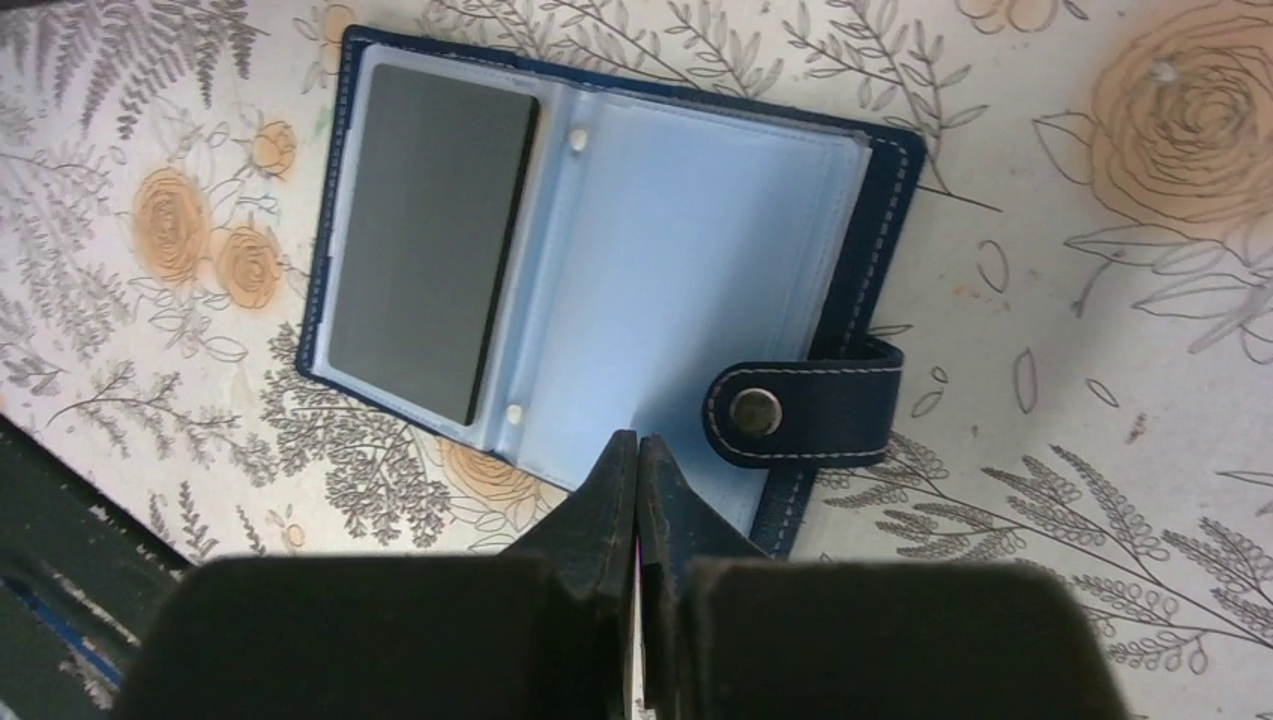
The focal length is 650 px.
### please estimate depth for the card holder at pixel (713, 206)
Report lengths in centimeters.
Approx. 14.5 centimeters

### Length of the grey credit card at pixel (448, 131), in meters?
Approx. 0.085 meters

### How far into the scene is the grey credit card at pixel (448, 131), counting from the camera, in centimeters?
Approx. 16.6 centimeters

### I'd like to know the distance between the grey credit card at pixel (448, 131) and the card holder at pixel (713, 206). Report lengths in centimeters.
Approx. 7.4 centimeters

